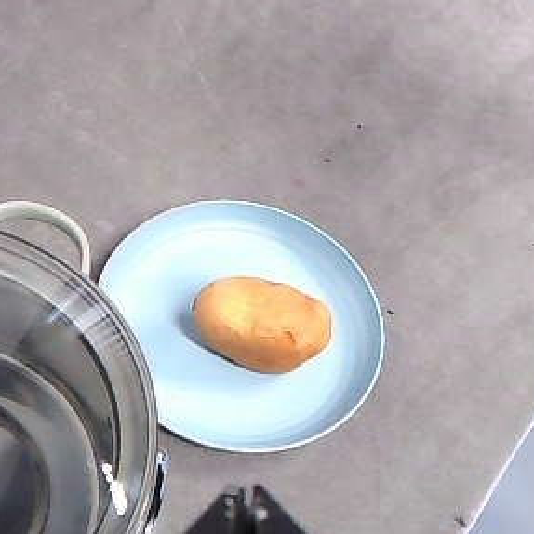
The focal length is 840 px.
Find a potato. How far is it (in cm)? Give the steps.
Location: (257, 322)
Edges: (198, 324), (330, 324)
Apparent size = 330 - 198 = 132 px
Physical size: about 8.7 cm
Depth = focal length * physical size / apparent size = 840 * 8.7 / 132 = 55.4 cm
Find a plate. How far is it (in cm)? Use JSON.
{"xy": [224, 406], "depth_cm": 56.7}
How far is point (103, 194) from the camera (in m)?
0.64
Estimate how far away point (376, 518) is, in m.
0.55
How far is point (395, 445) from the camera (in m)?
0.58
